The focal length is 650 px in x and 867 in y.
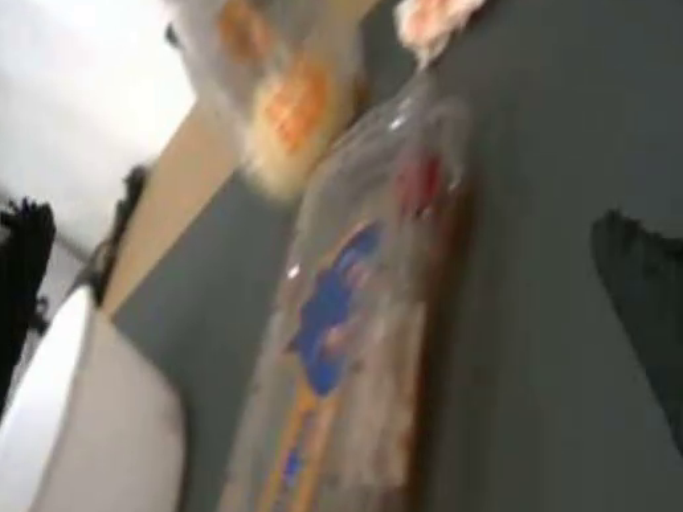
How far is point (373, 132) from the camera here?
0.326 metres

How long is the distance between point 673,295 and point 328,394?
0.613 feet

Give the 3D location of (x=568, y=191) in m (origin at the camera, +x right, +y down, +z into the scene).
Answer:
(0.086, -0.019, 0.257)

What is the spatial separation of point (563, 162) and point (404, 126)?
2.92 inches

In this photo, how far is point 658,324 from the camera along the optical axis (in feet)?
0.350

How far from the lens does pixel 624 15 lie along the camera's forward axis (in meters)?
0.269

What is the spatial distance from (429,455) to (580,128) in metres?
0.113

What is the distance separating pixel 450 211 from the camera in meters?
0.288

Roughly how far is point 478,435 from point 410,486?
0.032m

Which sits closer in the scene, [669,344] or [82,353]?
[669,344]

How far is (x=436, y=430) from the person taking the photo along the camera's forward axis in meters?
0.263

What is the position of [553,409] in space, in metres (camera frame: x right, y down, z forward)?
(0.070, 0.038, 0.225)

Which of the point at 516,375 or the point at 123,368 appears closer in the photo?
the point at 516,375

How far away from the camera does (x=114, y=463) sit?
37.5 centimetres

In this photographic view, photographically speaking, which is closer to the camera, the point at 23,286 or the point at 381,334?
the point at 23,286

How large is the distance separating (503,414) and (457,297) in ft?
0.171

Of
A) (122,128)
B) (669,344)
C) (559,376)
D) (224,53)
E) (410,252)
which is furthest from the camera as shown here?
(122,128)

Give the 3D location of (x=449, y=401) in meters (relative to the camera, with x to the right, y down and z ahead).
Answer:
(0.042, 0.043, 0.263)

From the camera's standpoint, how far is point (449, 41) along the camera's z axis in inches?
14.29

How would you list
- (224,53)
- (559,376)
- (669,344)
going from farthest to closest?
(224,53)
(559,376)
(669,344)

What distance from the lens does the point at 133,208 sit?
92.3 cm

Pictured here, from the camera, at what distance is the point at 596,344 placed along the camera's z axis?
22.2cm

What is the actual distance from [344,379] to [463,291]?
0.057 metres
